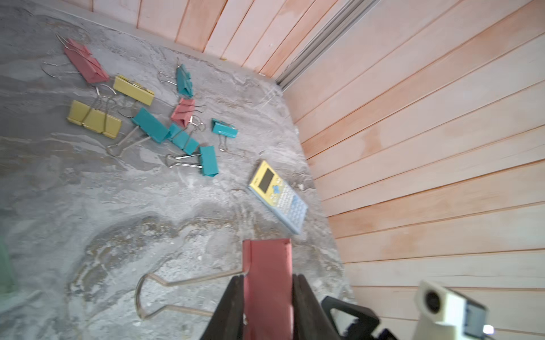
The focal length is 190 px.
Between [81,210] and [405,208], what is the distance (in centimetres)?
59.4

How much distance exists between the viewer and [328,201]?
0.578m

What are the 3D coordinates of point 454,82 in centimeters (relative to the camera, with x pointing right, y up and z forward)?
(37.3, 17.3, 38.0)

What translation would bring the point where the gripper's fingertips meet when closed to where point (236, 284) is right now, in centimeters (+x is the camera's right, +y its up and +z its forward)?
(-1.3, 0.6, -1.3)

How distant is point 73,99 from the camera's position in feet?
0.801

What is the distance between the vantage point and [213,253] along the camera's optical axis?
302 millimetres

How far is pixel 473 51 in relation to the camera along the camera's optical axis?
0.359 metres

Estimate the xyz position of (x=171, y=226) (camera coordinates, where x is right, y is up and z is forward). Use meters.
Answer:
(-0.138, -0.070, 0.274)

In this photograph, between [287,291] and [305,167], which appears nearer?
[287,291]

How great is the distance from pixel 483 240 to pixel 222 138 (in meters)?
0.552

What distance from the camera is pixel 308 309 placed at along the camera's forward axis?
0.067 meters

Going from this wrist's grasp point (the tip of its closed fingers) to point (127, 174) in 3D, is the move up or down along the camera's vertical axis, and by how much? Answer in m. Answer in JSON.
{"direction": "up", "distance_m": 0.051}

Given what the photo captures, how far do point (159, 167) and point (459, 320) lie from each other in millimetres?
389

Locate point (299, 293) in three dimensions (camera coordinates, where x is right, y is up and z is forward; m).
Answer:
(0.013, -0.044, 0.076)

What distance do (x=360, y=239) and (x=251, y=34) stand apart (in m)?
0.567

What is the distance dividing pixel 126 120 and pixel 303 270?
0.416 m

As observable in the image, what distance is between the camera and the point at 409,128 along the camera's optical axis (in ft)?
1.425

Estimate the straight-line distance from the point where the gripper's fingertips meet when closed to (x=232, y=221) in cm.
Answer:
25.7

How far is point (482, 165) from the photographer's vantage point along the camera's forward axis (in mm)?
368

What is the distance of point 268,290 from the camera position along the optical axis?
8.0cm

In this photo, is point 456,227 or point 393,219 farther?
point 393,219

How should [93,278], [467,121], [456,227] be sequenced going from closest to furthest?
[93,278]
[467,121]
[456,227]

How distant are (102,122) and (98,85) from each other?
6.2 cm

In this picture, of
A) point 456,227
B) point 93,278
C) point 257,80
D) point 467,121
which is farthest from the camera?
point 257,80

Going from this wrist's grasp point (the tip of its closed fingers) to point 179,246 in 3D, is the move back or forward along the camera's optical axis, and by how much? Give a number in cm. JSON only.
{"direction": "forward", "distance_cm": 17.8}

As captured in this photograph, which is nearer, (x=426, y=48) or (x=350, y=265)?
(x=426, y=48)

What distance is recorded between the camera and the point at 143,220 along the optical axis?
0.254 meters
